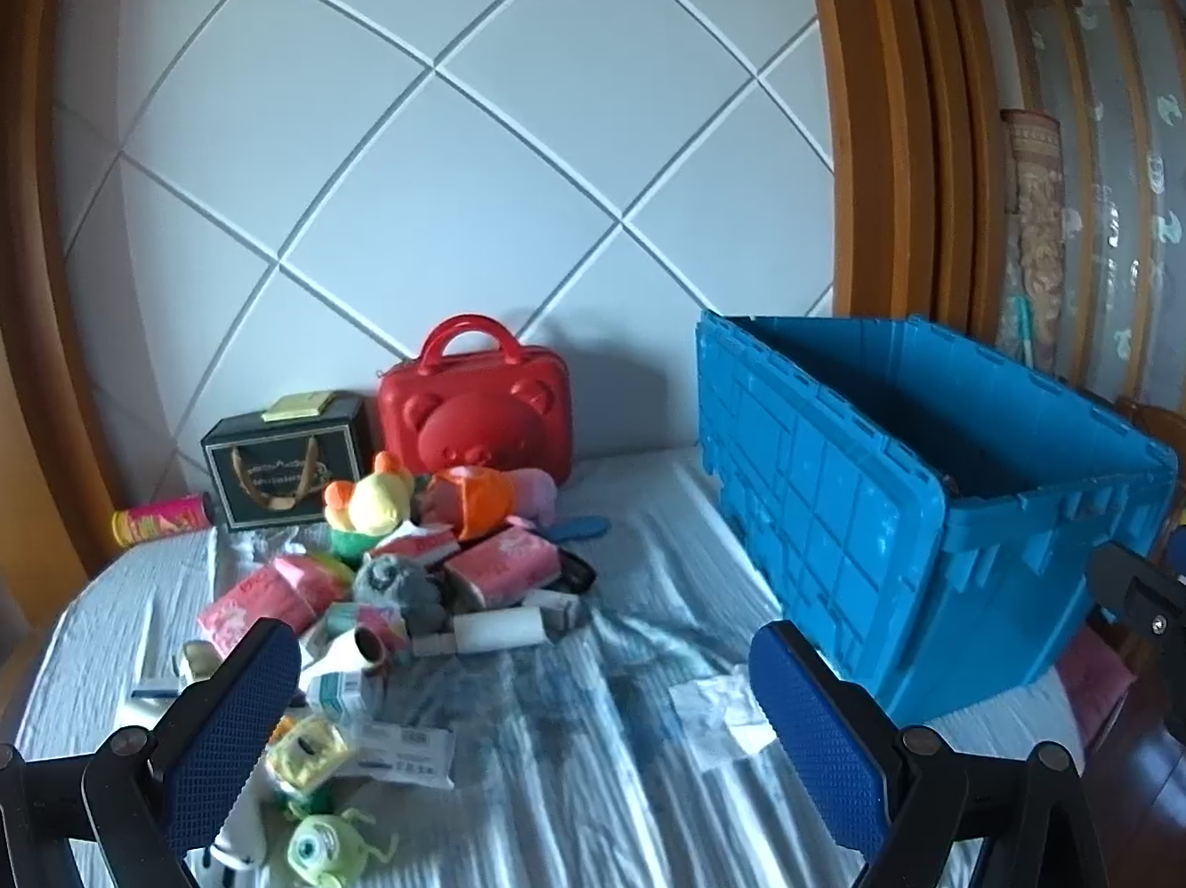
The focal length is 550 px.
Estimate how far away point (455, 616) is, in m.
0.600
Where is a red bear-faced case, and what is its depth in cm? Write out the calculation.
Position in the image: (490, 407)
Edge pixels: (378, 390), (570, 401)
Size in pixels = sqrt((570 - 378)**2 + (401 - 390)**2) = 192 px
True size ~ 29.2 cm
Distance = focal length * true size / size in pixels = 550 * 29.2 / 192 = 83.6 cm
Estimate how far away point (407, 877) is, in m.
0.350
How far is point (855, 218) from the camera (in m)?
0.806
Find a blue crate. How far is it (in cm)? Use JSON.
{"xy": [920, 492], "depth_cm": 27.9}
